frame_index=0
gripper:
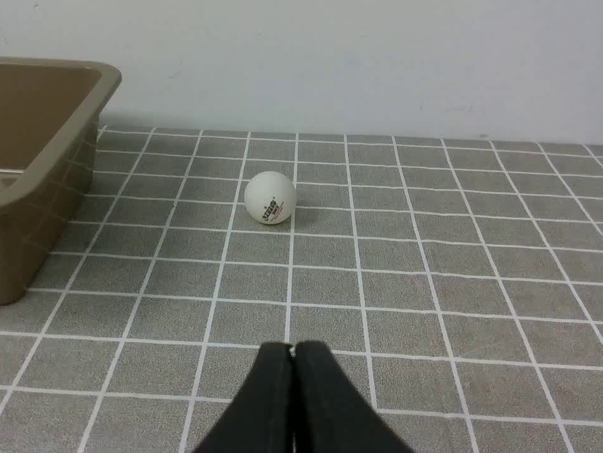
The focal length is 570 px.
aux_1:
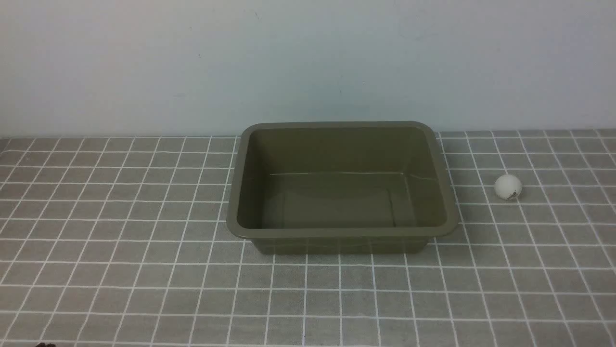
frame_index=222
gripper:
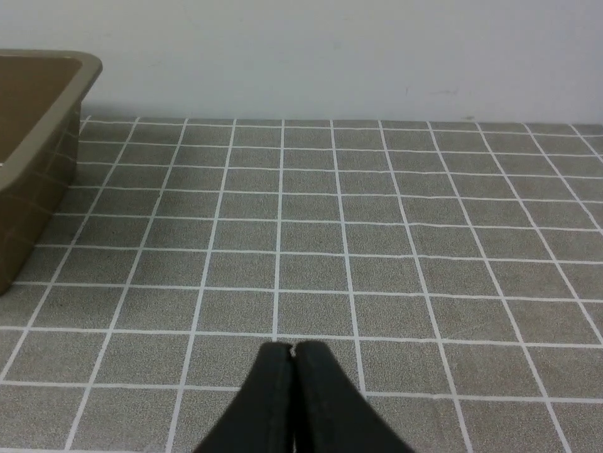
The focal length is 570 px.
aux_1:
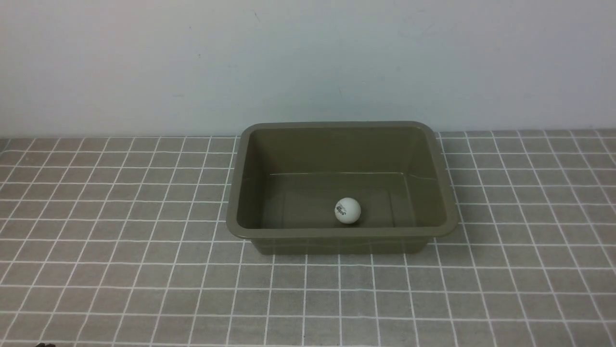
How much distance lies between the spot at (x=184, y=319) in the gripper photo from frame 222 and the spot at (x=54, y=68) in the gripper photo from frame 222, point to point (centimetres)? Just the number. 23.9
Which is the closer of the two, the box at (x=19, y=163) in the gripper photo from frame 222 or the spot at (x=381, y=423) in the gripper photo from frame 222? spot at (x=381, y=423) in the gripper photo from frame 222
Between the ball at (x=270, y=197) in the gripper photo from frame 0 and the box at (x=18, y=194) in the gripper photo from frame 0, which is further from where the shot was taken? ball
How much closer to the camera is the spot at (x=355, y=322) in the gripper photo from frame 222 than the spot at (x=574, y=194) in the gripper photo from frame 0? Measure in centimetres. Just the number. 16.1
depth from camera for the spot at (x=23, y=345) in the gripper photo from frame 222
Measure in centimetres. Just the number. 32.8
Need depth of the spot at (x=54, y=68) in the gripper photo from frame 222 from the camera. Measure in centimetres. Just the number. 44.7
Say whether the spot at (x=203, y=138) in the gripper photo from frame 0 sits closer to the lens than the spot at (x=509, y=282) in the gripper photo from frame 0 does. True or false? False.
